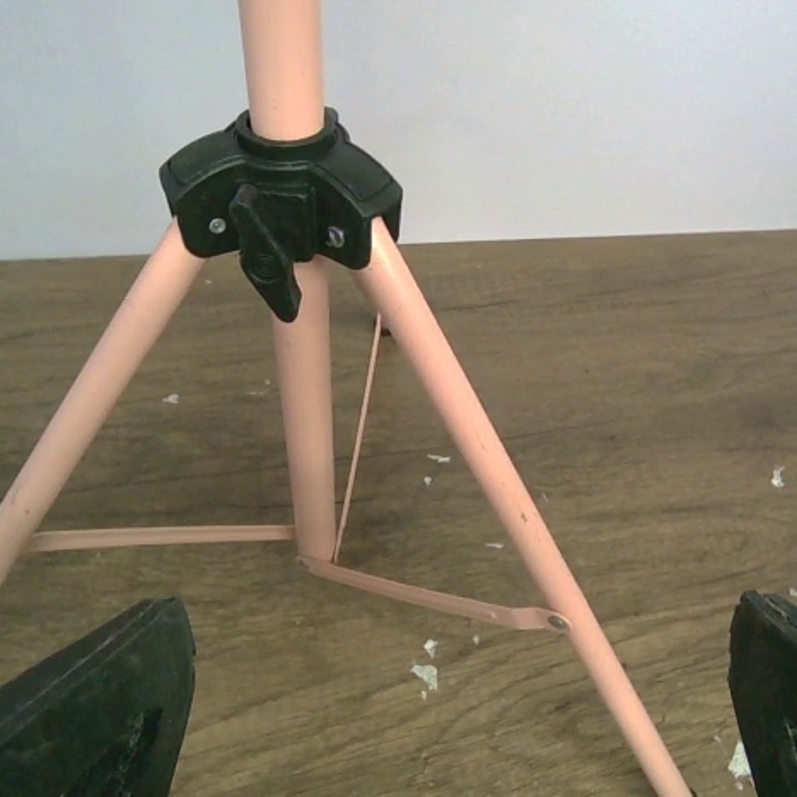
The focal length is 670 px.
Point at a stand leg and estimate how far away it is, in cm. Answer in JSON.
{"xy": [171, 268], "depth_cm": 17.9}
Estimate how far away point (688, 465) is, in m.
0.46
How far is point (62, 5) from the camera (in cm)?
41.7
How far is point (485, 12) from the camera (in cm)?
47.5
